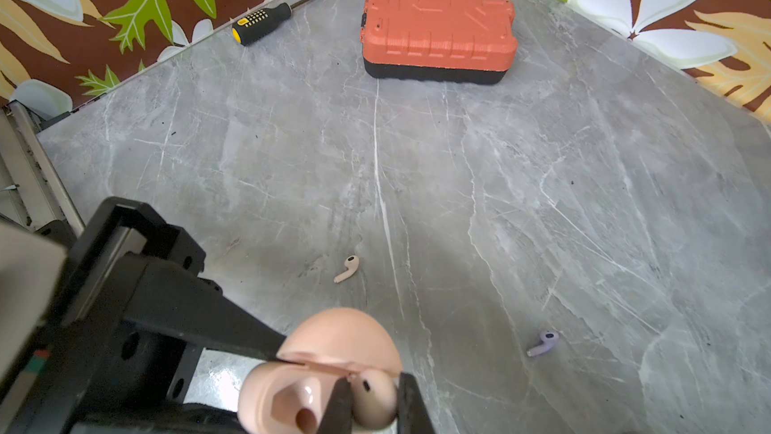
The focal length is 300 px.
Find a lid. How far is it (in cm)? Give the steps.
Position in the image: (344, 332)
Edges: (294, 331), (396, 347)
Size in pixels = √((396 - 294)² + (347 - 331)²) = 103 px
Real size ≈ 3.5 cm
Depth = focal length · real size / size in pixels = 300 · 3.5 / 103 = 10.2 cm
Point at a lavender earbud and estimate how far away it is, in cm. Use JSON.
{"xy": [546, 344], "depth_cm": 28.2}
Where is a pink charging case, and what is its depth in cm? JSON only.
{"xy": [274, 402], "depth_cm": 9.1}
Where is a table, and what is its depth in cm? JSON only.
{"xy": [519, 188], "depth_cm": 35.1}
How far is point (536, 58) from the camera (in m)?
0.430
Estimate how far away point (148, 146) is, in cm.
37.5
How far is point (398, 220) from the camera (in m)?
0.336
